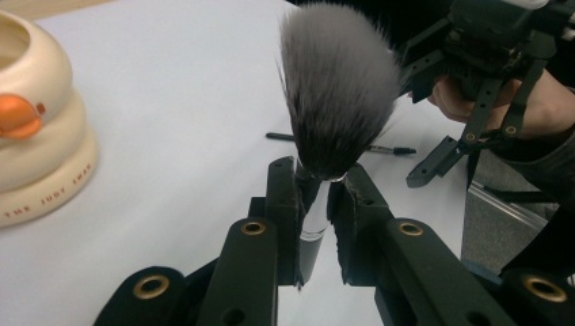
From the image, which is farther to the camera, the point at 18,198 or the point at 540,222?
the point at 540,222

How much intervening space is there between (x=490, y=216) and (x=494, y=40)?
4.232 ft

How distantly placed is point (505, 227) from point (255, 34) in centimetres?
131.9

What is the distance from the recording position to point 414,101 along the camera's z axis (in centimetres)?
25.8

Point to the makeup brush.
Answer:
(336, 94)

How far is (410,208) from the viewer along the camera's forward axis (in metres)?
0.28

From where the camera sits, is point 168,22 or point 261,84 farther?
point 168,22

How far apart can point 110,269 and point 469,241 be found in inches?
49.24

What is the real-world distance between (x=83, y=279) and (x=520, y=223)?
157.0cm

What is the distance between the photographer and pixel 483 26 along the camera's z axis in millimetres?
196

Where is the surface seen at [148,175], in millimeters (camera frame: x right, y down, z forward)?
(-112, 10, 236)

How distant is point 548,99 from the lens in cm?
24.4

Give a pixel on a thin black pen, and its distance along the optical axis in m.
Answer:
(392, 150), 0.329 m

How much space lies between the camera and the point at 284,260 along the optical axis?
0.255 feet

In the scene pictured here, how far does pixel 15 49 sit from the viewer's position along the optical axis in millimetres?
184

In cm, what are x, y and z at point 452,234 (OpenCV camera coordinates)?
(15.5, 6.7, 27.6)

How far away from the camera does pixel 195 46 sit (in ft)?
1.21

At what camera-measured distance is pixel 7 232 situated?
0.607ft

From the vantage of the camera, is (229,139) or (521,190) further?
(521,190)
